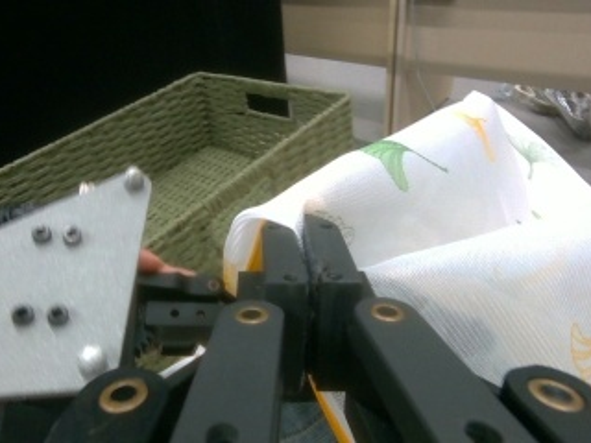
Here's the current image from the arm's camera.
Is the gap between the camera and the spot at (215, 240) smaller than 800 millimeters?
yes
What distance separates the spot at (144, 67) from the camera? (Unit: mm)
approximately 1001 millimeters
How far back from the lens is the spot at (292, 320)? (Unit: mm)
approximately 80 millimeters
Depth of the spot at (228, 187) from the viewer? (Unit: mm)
approximately 330 millimeters
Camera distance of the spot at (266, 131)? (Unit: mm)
approximately 556 millimeters
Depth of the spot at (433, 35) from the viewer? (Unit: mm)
approximately 1545 millimeters
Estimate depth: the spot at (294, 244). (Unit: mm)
approximately 99 millimeters
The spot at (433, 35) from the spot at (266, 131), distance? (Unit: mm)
approximately 1267 millimeters
